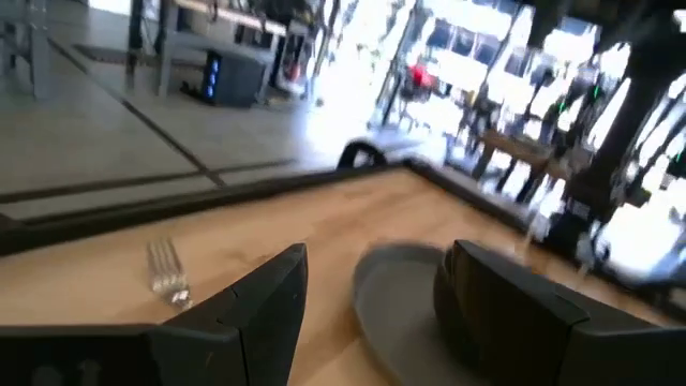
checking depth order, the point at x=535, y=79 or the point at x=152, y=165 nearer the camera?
the point at x=152, y=165
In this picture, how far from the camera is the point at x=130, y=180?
194cm
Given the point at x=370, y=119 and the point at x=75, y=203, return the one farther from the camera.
the point at x=370, y=119
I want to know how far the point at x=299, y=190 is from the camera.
54cm
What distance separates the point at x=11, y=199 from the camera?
152cm
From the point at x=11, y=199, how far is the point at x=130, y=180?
51cm
